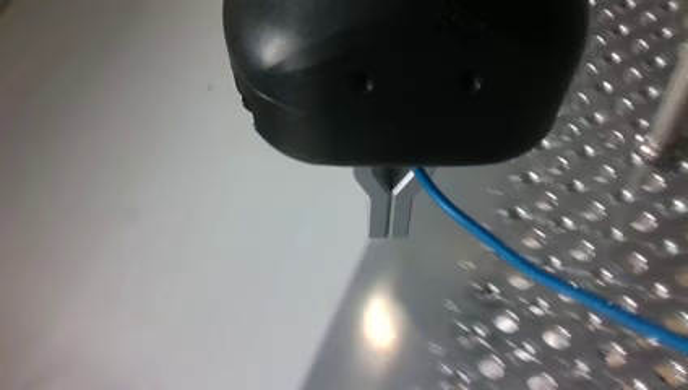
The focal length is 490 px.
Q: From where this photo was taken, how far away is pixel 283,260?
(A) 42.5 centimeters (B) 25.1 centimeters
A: (B)
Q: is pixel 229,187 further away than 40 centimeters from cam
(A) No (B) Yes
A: (A)
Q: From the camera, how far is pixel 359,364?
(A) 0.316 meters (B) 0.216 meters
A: (B)
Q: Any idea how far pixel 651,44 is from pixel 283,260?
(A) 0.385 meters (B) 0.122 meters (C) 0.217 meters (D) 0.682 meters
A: (C)
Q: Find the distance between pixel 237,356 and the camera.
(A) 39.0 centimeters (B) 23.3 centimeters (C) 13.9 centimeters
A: (B)
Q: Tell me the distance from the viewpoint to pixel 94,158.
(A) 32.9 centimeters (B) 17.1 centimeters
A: (A)
